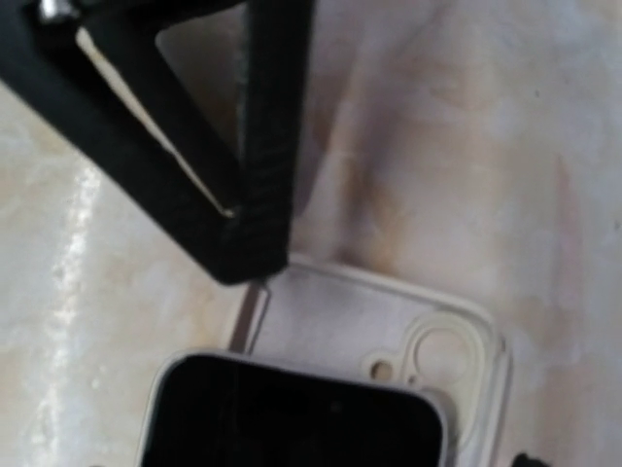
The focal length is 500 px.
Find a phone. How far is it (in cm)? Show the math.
Pixel: (225, 411)
Opposite edges: (150, 410), (439, 410)
Apparent span = 439 - 150 = 289 px
Real span ~ 7.8 cm
Distance = focal length * real span / apparent span = 500 * 7.8 / 289 = 13.5 cm
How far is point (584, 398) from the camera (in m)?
0.14
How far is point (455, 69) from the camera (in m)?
0.16
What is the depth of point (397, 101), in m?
0.16
